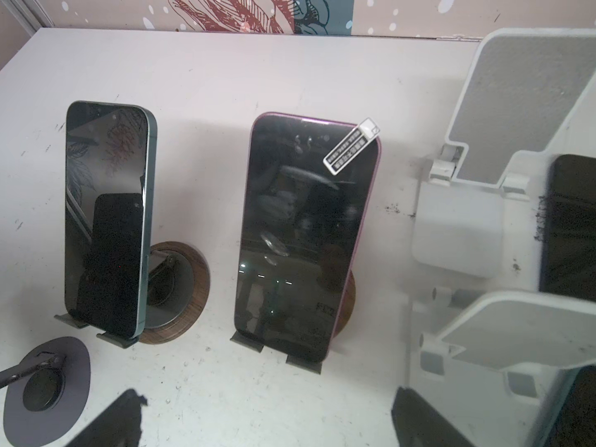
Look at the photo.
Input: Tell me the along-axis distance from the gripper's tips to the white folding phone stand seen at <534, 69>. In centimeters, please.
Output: Looks like 13.1 cm.
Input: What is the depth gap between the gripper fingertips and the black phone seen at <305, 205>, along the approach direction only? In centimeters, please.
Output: Approximately 8.9 cm.
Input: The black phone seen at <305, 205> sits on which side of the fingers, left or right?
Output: Confirmed: right.
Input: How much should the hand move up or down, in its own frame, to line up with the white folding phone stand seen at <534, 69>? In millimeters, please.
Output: The up/down move of the end effector in its own frame that lines it up with the white folding phone stand seen at <534, 69> is 100 mm up.
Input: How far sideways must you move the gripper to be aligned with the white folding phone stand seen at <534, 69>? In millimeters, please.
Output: 162 mm to the right to line up with the white folding phone stand seen at <534, 69>.
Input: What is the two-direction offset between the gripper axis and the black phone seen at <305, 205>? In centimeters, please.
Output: Aligning the claw with the black phone seen at <305, 205> in gripper coordinates takes 2.2 cm to the right and 3.4 cm up.
